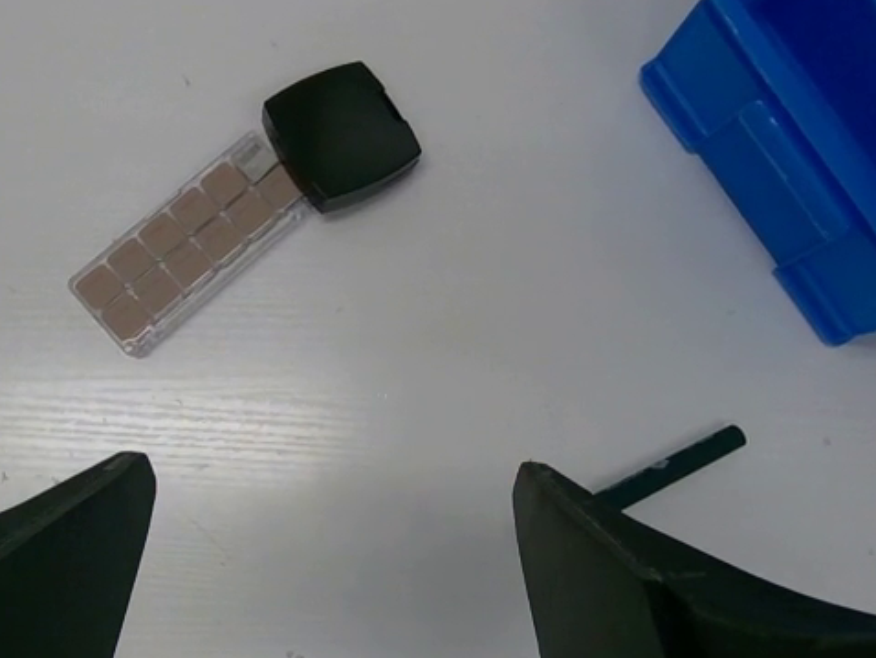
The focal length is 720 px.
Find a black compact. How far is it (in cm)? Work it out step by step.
Pixel: (343, 140)
Edge pixels: (306, 78), (375, 192)
Size in pixels = sqrt((375 - 306)^2 + (192 - 78)^2) = 133 px
Actual size ≈ 6.9 cm
Depth = focal length * actual size / size in pixels = 720 * 6.9 / 133 = 37.4 cm
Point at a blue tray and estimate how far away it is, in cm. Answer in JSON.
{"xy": [803, 134], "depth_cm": 31.7}
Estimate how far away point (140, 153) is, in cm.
38.3
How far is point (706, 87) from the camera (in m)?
0.360
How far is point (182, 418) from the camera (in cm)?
36.9
